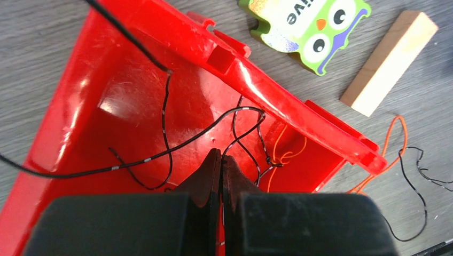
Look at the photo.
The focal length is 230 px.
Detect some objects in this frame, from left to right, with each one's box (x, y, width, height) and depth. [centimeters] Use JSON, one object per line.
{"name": "red plastic bin", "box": [0, 0, 387, 255], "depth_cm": 14.0}
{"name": "green owl toy", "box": [239, 0, 132, 76], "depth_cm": 13.4}
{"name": "wooden block", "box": [340, 11, 99, 106], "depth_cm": 15.6}
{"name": "orange wire", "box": [348, 116, 60, 79], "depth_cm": 25.3}

